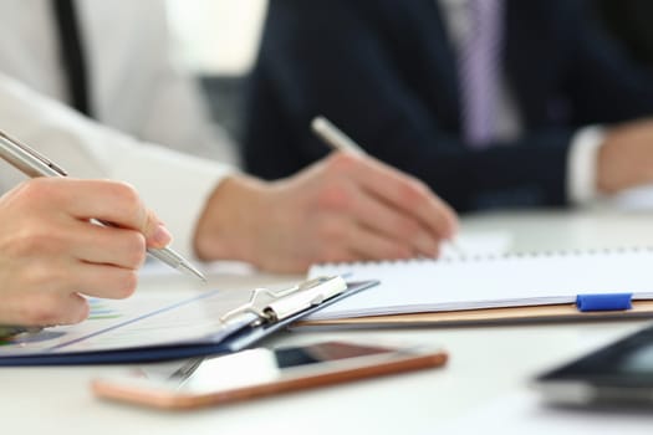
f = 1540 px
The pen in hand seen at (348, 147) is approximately 0.8 cm in width.
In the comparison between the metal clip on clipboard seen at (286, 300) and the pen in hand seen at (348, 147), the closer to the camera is the metal clip on clipboard.
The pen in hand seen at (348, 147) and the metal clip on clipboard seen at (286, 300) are 26.8 cm apart.
